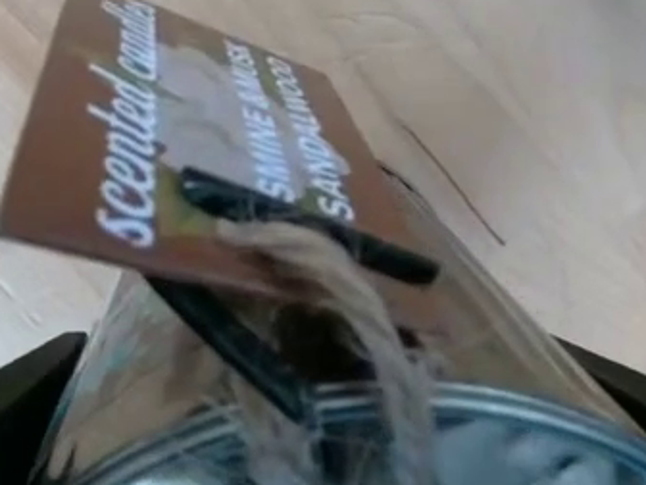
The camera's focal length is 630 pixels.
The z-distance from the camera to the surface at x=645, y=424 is 8 cm.
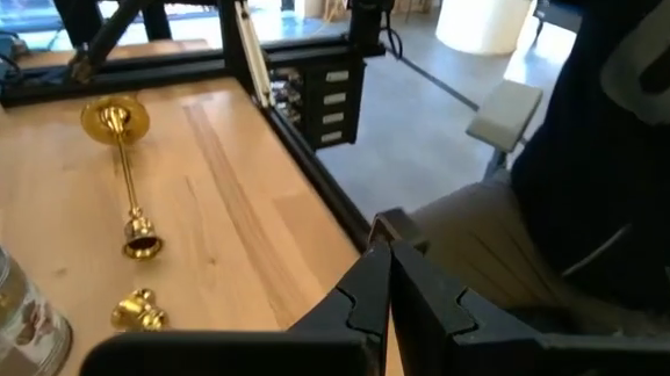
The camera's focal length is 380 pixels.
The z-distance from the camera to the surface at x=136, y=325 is 27 cm.
